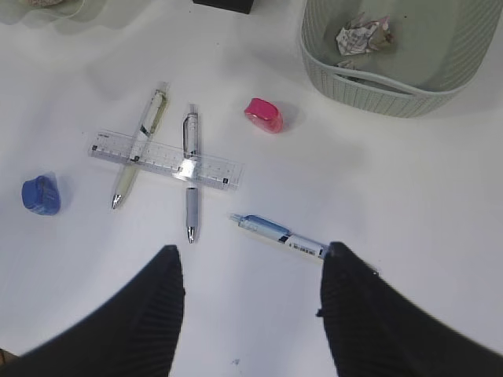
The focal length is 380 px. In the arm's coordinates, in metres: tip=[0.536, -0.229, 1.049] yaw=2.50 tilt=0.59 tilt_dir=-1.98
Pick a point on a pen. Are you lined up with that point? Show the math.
Pen: at (284, 238)
Where the gripper would land: (286, 238)
Gap right in the picture ≈ -0.001 m
Gap up in the picture ≈ 0.000 m
Picture right, in the arm's axes = (cos(yaw), sin(yaw)) = (cos(2.50), sin(2.50)) = (-0.801, 0.598)
Picture up, in the arm's axes = (-sin(yaw), cos(yaw)) = (-0.598, -0.801)
Move = gap right × picture right + gap up × picture up = -0.001 × (-0.801, 0.598) + 0.000 × (-0.598, -0.801) = (0.001, -0.001) m
Target = tip + move = (0.536, -0.229) + (0.001, -0.001) = (0.537, -0.230) m
Length of the move = √(0.001² + (-0.001)²) = 0.001 m
Lined up (within 0.02 m)? 0.001 < 0.02, so yes
